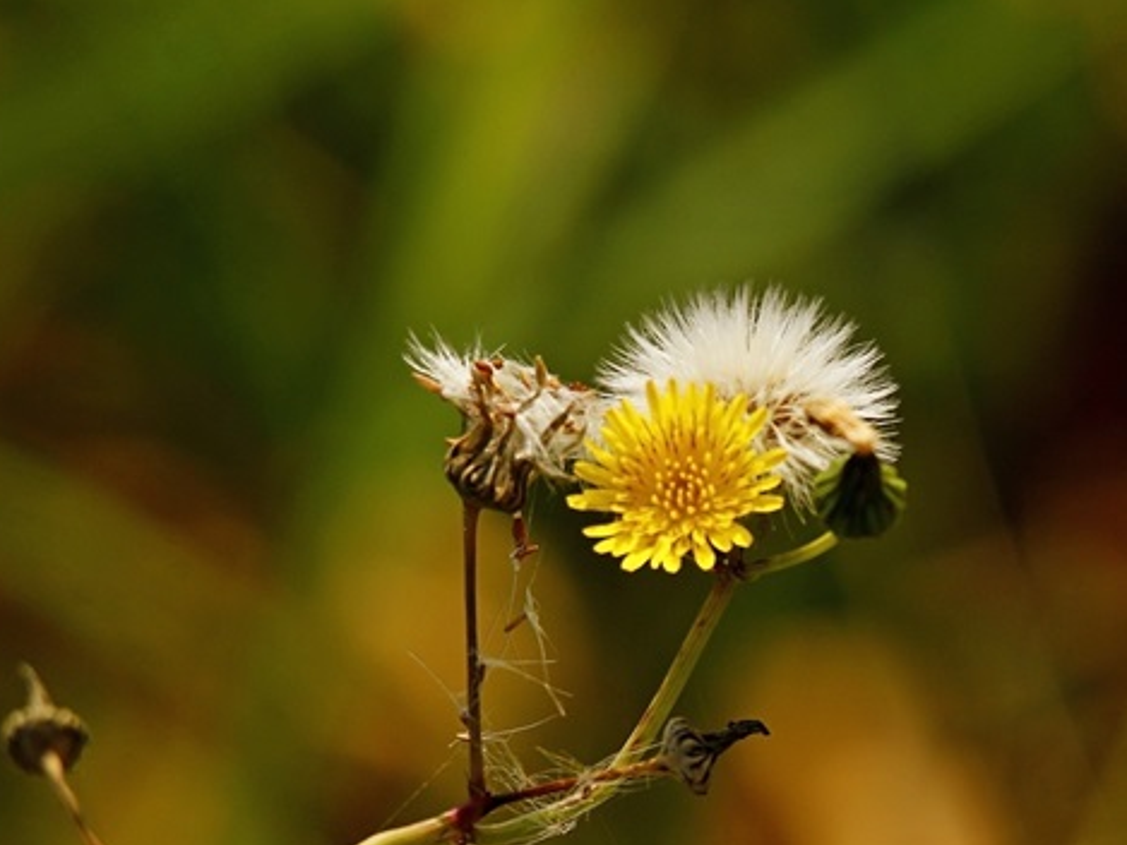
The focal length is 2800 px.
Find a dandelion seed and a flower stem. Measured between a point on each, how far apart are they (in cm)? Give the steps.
Dandelion seed: pixel (770, 375), depth ≈ 30.0 cm
Flower stem: pixel (472, 663), depth ≈ 27.3 cm
Difference across the image ≈ 4.2 cm
Depth difference = 30.0 - 27.3 = 2.7 cm
Total distance = √(difference across the image² + depth difference²) = √(4.2² + 2.7²) = 5.0 cm
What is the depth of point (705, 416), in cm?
28.6
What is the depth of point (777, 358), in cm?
30.0
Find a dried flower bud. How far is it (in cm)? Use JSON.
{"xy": [505, 423], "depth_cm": 28.7}
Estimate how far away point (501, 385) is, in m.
0.293
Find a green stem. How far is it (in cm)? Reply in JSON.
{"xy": [678, 670], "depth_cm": 27.6}
